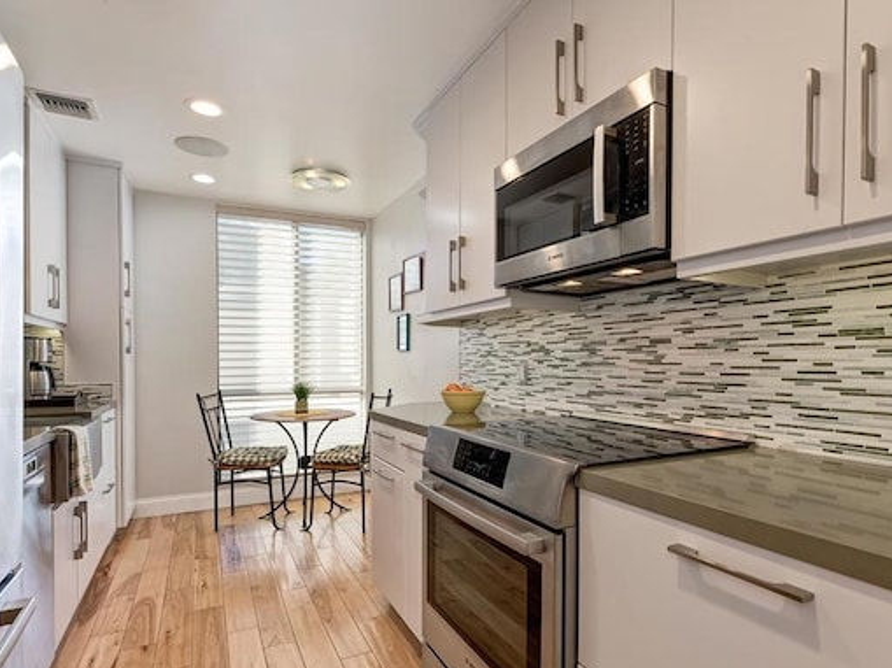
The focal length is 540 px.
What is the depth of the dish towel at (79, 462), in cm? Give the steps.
Opposite edges: (69, 425), (89, 494)
Physical span ≈ 26.7 cm
Span in the image = √((89 − 69)² + (494 − 425)²) = 72 px
Distance from the camera = focal length × physical span ÷ span in the image = 540 × 26.7 ÷ 72 = 200.2 cm
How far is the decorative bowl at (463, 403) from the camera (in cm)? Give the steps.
Opposite edges: (441, 396), (484, 395)
Physical span ≈ 18.4 cm
Span in the image = √((484 − 441)² + (396 − 395)²) = 43 px
Distance from the camera = focal length × physical span ÷ span in the image = 540 × 18.4 ÷ 43 = 231.1 cm
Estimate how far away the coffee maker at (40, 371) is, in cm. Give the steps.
Opposite edges: (39, 336), (40, 399)
Physical span ≈ 31.8 cm
Span in the image = √((40 − 39)² + (399 − 336)²) = 63 px
Distance from the camera = focal length × physical span ÷ span in the image = 540 × 31.8 ÷ 63 = 272.6 cm
